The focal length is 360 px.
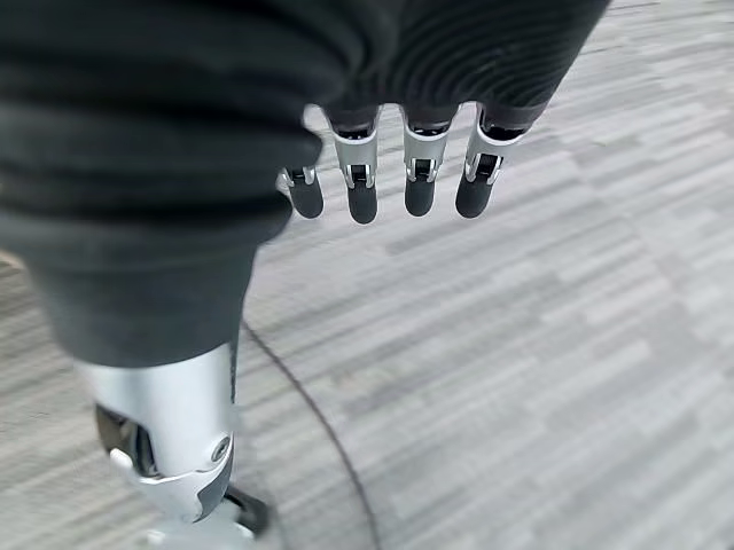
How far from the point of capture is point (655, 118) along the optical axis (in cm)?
90.9

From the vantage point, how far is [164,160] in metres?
0.075

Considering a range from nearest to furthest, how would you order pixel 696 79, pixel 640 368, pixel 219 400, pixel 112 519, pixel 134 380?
pixel 134 380, pixel 219 400, pixel 112 519, pixel 640 368, pixel 696 79

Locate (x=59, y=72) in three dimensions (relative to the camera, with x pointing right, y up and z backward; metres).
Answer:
(-0.049, 0.037, -0.061)

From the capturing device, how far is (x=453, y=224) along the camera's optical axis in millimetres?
740

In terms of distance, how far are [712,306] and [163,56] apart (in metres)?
1.057

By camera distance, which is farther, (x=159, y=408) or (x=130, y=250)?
(x=159, y=408)

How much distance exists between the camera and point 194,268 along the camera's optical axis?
0.328 feet

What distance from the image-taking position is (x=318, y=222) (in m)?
0.703

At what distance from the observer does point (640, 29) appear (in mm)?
1020

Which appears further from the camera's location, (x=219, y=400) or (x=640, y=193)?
(x=640, y=193)

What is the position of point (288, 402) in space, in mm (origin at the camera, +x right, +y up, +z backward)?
(-100, -183, -596)

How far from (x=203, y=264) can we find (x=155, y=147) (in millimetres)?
34

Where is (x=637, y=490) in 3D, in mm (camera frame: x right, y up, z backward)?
(498, -345, -621)

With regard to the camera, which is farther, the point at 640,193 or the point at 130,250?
the point at 640,193

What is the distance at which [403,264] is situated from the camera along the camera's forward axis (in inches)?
27.49

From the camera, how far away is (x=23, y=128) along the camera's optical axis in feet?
0.313

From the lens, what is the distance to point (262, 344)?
62.0 centimetres

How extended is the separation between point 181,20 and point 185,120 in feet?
0.060

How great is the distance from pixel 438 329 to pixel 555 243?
0.326 metres

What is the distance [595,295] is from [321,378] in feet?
1.871

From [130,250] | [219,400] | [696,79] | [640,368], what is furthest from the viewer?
[696,79]

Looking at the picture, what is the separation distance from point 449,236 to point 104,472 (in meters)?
0.706
